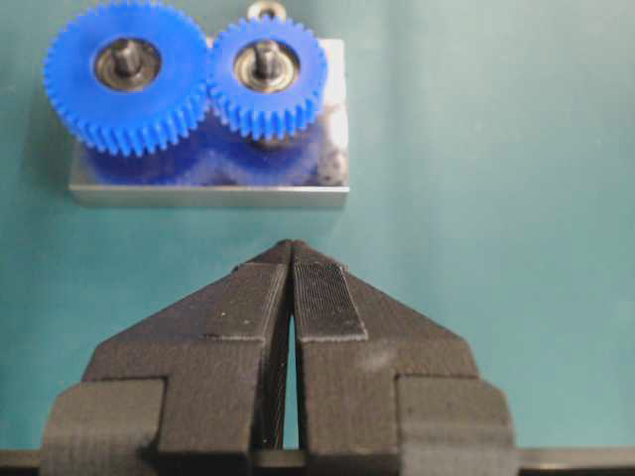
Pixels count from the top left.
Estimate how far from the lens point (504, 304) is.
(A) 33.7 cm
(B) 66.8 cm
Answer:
(A) 33.7 cm
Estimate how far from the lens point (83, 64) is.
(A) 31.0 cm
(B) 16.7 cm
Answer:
(A) 31.0 cm
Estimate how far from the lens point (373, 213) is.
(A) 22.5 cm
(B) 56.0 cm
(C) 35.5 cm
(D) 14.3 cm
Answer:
(C) 35.5 cm
